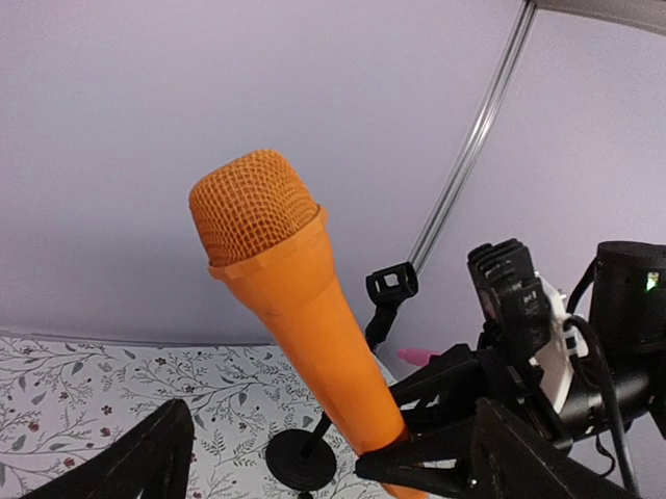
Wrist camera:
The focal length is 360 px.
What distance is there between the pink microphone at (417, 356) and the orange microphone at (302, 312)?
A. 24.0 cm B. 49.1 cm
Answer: B.
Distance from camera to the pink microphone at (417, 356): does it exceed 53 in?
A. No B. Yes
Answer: A.
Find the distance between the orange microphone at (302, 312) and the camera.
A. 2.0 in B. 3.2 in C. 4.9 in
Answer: C.
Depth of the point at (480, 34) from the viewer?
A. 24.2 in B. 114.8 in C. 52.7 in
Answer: A.
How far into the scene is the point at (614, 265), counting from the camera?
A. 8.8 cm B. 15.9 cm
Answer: B.
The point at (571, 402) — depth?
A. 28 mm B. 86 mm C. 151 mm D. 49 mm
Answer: C.
